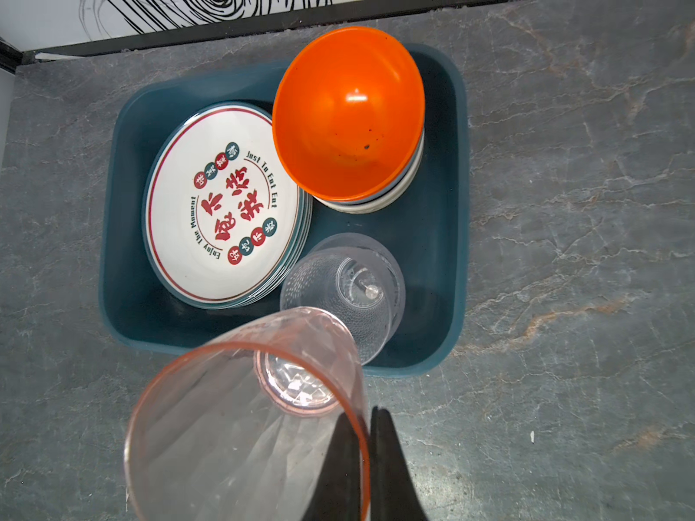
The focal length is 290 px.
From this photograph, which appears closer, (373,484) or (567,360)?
(373,484)

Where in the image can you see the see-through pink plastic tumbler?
(243,406)

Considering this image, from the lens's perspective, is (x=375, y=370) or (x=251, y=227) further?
(x=251, y=227)

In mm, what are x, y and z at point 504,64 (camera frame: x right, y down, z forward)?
(155, -180, 277)

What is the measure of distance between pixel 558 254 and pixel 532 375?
104 millimetres

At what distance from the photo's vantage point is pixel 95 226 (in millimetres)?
422

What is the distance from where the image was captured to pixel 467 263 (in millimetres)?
208

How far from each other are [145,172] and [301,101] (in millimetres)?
228

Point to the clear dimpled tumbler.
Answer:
(346,289)

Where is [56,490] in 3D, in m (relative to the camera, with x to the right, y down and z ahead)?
(-0.384, 0.286, 0.407)

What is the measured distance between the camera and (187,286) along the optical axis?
31.6cm

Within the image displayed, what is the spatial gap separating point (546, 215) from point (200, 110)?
0.364 metres

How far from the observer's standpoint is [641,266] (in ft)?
0.765

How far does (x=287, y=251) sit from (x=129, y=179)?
0.668ft

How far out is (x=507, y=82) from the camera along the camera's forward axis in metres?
0.275

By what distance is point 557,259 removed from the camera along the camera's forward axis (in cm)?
25.2

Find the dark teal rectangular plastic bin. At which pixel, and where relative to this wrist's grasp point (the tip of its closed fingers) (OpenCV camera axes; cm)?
(459, 180), offset (8.0, -10.5, 11.8)

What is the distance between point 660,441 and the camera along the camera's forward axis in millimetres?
222

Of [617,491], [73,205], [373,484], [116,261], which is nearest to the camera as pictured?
[373,484]

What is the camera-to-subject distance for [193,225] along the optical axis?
33.6cm
